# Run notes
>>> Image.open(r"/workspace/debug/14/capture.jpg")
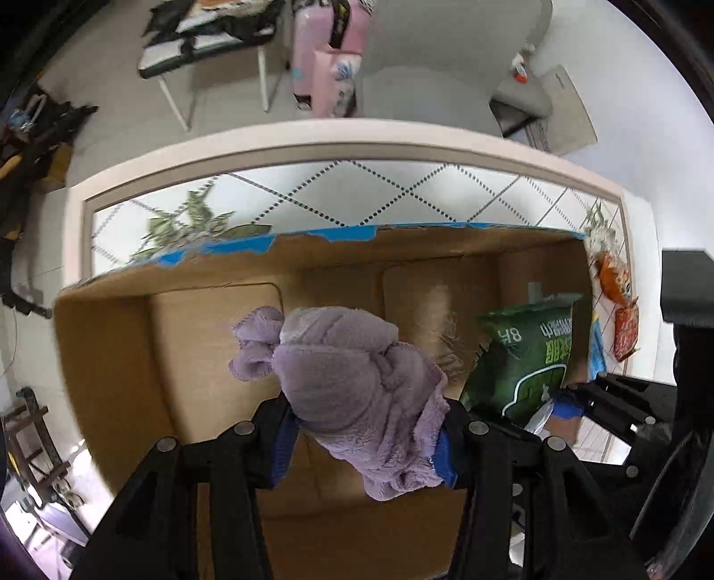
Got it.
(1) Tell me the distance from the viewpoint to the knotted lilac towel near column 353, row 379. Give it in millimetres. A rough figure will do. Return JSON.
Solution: {"answer_mm": 91}
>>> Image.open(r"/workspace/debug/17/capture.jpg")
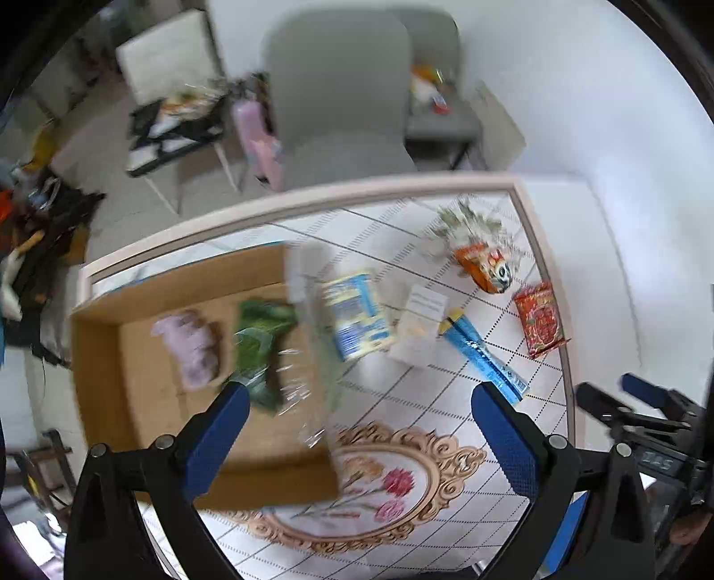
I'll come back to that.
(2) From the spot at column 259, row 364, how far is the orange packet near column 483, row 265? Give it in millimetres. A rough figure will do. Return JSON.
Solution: {"answer_mm": 309}
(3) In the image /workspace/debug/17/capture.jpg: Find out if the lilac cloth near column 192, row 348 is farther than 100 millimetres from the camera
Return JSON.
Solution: {"answer": true}
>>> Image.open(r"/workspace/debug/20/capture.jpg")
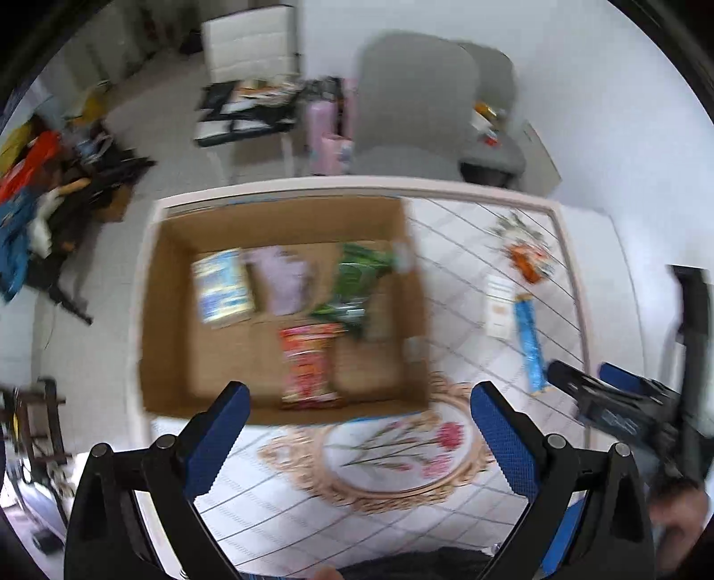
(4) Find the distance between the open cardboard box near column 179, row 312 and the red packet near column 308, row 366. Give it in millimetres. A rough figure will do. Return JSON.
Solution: {"answer_mm": 214}
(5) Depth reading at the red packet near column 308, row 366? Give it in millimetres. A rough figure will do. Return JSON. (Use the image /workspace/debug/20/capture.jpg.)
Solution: {"answer_mm": 333}
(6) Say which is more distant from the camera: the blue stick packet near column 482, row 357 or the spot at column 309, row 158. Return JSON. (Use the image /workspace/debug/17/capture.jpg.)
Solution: {"answer": "spot at column 309, row 158"}
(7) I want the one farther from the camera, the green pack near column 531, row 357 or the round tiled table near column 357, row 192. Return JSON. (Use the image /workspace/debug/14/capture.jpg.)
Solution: {"answer": "round tiled table"}
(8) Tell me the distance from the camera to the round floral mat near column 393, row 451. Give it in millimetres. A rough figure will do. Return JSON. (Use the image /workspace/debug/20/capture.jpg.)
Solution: {"answer_mm": 348}
